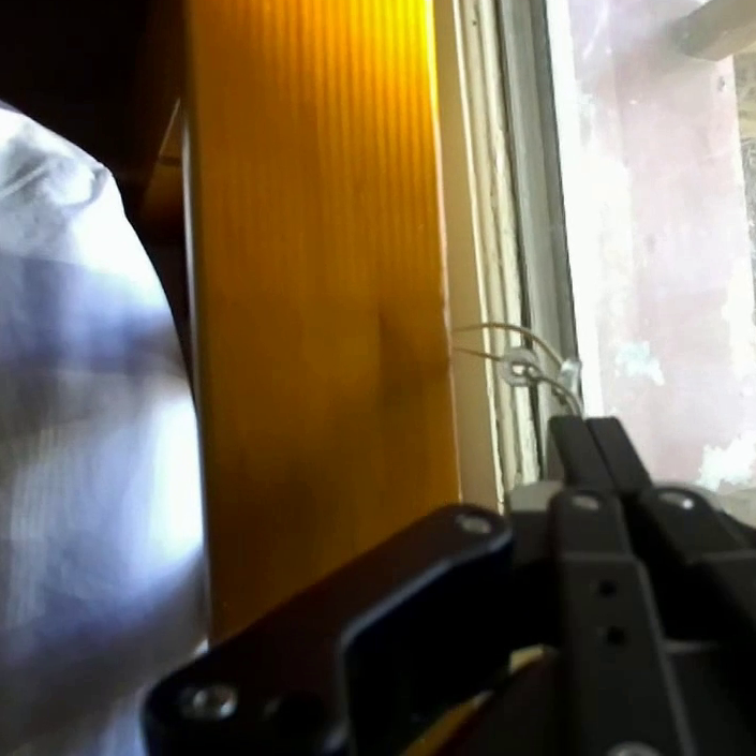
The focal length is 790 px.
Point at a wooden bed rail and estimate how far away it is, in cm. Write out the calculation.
Location: (326, 306)
Endpoints: (195, 311), (442, 297)
Size in the image = √((442 - 195)² + (311 - 297)²) = 247 px
True size ≈ 6.1 cm
Distance from the camera = focal length × true size / size in the image = 790 × 6.1 / 247 = 19.5 cm
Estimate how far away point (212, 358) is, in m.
0.178
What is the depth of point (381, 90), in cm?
19.8
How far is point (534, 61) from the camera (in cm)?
47.9
